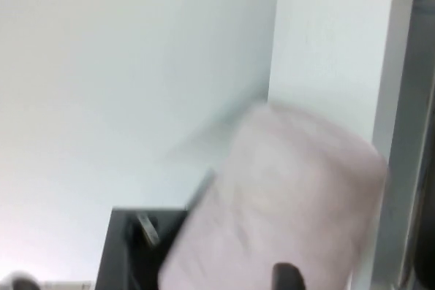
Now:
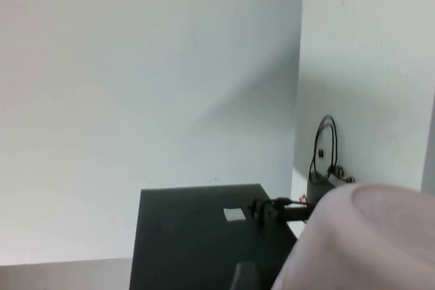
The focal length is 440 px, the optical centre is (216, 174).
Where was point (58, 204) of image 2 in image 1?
[27, 219]
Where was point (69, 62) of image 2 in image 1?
[55, 83]
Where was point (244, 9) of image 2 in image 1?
[219, 51]
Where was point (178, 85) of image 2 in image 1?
[155, 113]
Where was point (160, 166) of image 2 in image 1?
[131, 188]
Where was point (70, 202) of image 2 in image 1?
[39, 218]
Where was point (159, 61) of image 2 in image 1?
[139, 90]
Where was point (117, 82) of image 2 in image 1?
[97, 105]
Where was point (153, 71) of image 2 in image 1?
[133, 98]
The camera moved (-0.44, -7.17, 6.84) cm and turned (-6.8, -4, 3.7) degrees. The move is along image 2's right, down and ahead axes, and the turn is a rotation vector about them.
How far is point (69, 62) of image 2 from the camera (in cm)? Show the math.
In image 1: (55, 83)
Lens distortion: small
With the camera's turn undone = (55, 83) rotated by (6.8, 4, -3.7) degrees = (77, 40)
Shift in y = 40 - 62 = -22 px
Pixels from centre = 40 - 174 = -134 px
Depth = (focal length · move down - pixels from centre · move ahead) / shift = (440 · (-7.17) - (-134) · 6.84) / (-22) = (-3154.8 - (-916.56)) / (-22) = -2238.24 / (-22) = 101.7 cm
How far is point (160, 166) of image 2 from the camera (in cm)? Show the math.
In image 1: (131, 188)
Lens distortion: small
With the camera's turn undone = (131, 188) rotated by (6.8, 4, -3.7) degrees = (162, 140)
Shift in y = 140 - 166 = -26 px
Pixels from centre = 140 - 174 = -34 px
Depth = (focal length · move down - pixels from centre · move ahead) / shift = (440 · (-7.17) - (-34) · 6.84) / (-26) = (-3154.8 - (-232.56)) / (-26) = -2922.24 / (-26) = 112.4 cm
